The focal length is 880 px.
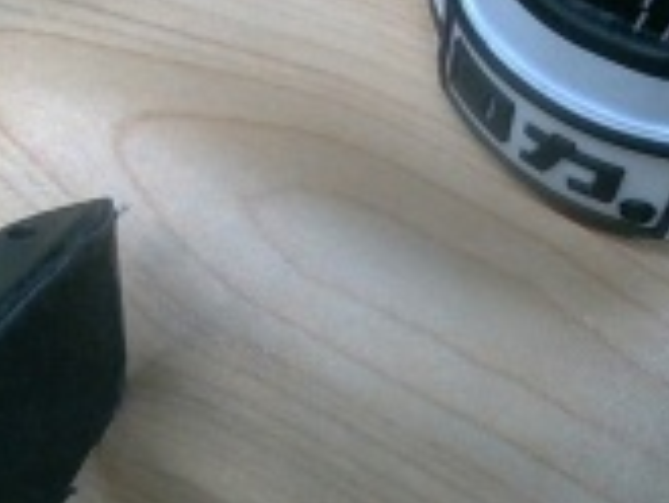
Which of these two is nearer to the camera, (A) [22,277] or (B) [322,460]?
(A) [22,277]

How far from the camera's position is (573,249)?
0.110 metres

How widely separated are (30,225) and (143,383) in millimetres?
28

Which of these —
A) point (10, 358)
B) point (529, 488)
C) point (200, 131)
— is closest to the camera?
point (10, 358)

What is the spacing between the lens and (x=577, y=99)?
9.4 cm

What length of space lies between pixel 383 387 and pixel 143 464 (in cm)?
2.8

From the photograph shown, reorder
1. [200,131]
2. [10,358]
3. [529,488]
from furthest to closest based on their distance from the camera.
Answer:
[200,131]
[529,488]
[10,358]

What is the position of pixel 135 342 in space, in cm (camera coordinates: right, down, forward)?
(-2.4, 1.1, 10.8)

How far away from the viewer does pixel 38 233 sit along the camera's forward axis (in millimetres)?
84

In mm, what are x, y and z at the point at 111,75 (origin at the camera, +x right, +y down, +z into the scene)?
(-31, -25, 124)

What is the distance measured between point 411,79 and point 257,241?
3.2 cm

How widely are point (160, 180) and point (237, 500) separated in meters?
0.043

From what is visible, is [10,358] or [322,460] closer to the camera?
[10,358]

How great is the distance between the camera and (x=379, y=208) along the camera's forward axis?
0.114m

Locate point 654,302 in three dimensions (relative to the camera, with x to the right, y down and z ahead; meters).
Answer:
(0.040, 0.006, 0.107)

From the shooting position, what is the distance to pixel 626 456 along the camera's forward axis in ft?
0.326

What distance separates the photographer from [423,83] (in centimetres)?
12.2

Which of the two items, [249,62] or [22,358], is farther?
[249,62]

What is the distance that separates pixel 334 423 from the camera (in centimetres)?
10.3

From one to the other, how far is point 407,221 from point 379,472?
0.032m

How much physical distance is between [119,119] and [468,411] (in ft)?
0.199

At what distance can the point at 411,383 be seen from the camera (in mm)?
104

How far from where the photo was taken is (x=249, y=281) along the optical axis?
0.110 metres
